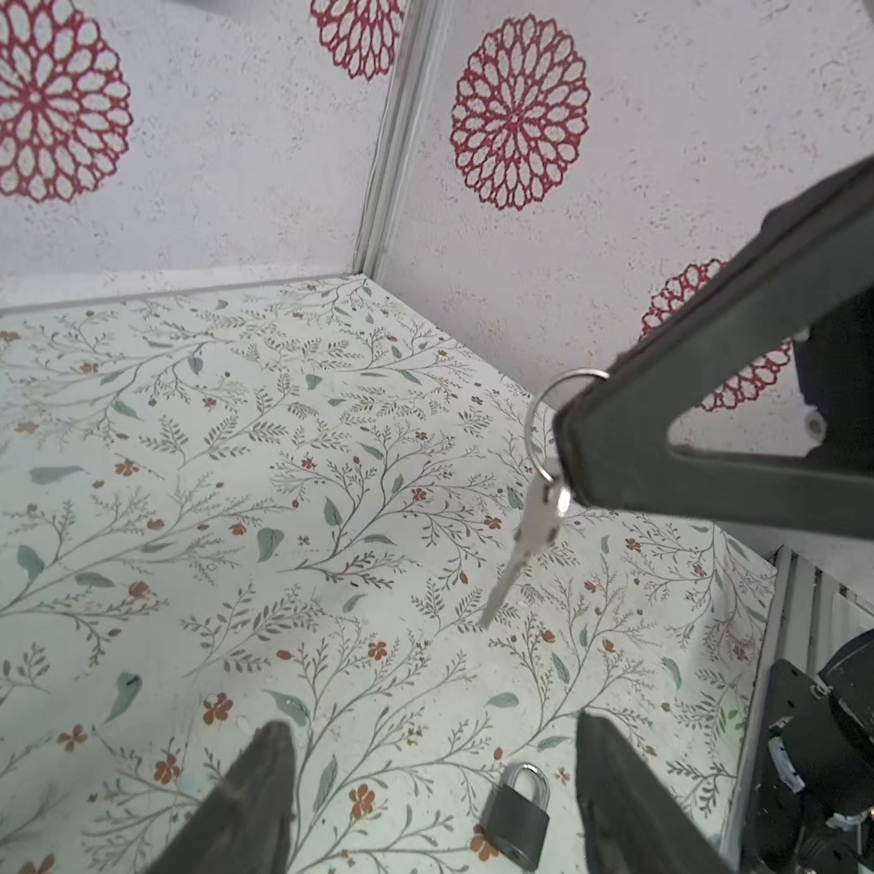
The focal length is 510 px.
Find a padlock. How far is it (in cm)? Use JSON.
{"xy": [514, 820], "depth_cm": 29.4}
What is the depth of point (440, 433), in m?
0.575
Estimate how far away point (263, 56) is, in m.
0.592
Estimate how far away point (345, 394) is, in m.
0.576
